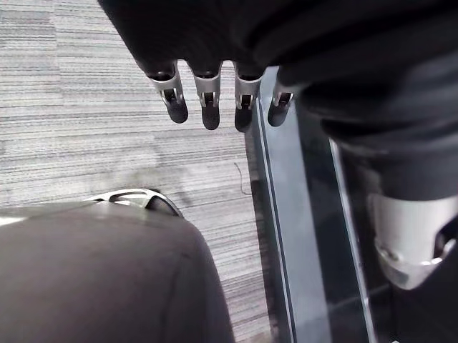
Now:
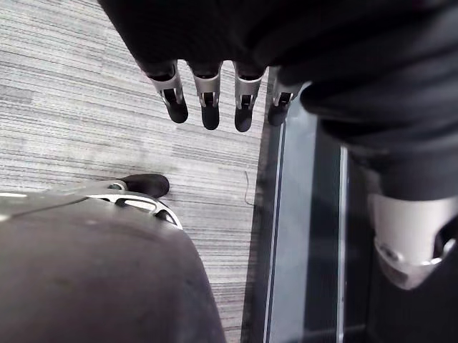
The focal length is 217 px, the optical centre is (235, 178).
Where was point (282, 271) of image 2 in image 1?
[292, 253]
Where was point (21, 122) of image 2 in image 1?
[3, 173]
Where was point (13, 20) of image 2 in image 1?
out of view
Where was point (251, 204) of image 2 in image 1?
[249, 194]
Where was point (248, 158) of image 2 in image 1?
[235, 148]
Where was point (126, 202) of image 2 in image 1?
moved
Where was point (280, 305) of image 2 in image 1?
[298, 286]
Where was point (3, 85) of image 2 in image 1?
out of view
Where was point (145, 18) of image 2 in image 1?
on the gripper
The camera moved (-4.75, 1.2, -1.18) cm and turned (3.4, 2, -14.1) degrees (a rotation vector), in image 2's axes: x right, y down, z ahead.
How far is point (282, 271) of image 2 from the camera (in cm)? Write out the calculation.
In image 1: (292, 253)
Lens distortion: small
Without the rotation = (292, 253) rotated by (-3.4, -2, 14.1) degrees = (263, 278)
Shift in x = 263 − 282 = -19 px
Pixels from centre = 263 − 235 = 28 px
Depth = (focal length × move right − pixels from centre × move ahead) / shift = (217 × (-4.75) − 28 × (-1.18)) / (-19) = (-1030.75 − (-33.04)) / (-19) = -997.71 / (-19) = 52.5 cm
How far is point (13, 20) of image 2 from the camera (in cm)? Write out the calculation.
In image 1: out of view, so can't triangulate
Estimated depth ≈ 48.8 cm
